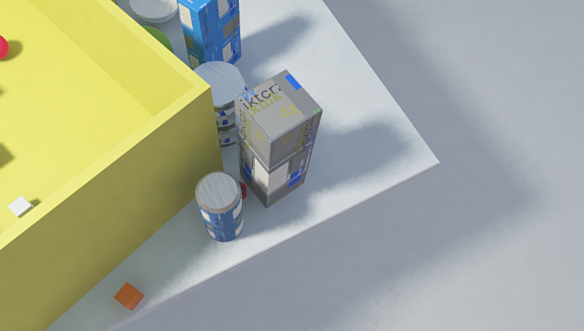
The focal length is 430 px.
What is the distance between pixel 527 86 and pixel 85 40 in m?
1.746

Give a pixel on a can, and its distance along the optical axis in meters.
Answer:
(220, 205), 0.494 meters

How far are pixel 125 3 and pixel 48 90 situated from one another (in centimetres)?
21.7

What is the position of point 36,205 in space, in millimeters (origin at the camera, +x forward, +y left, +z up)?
(611, 363, -56)

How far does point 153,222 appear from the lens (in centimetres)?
58.0

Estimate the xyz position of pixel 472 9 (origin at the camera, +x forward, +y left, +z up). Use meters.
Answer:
(1.982, -0.828, 0.714)

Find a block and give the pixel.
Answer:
[21, 207]

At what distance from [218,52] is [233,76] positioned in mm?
102

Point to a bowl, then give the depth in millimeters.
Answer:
(154, 9), 779 millimeters

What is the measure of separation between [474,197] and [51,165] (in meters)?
1.391

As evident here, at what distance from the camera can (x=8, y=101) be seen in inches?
26.71

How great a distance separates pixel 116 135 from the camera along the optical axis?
667 millimetres

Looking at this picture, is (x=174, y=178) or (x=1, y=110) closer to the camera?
(x=174, y=178)

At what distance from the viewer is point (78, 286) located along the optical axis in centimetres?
53.5

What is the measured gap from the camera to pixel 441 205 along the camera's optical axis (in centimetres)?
154.8

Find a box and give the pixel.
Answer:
(275, 136)

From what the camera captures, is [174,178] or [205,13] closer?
[174,178]

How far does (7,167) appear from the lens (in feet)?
2.072

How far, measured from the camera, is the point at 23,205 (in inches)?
23.13

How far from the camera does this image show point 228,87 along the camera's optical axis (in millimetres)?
587
